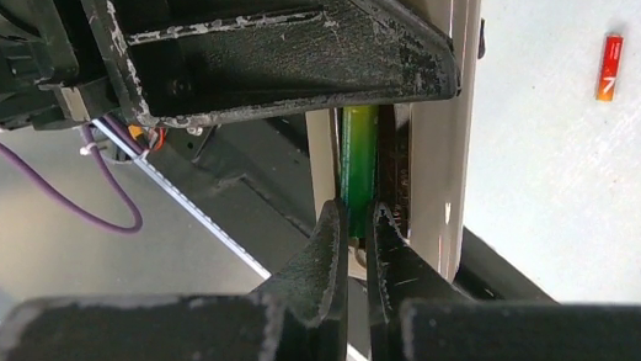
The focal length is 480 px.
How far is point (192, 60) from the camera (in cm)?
13.0
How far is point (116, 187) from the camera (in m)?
0.471
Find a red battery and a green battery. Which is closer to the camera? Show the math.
Red battery: at (613, 46), depth: about 31.8 cm
Green battery: at (359, 120), depth: about 13.1 cm
Comparison: 13.1 < 31.8
Closer to the camera: green battery
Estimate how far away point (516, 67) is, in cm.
34.7
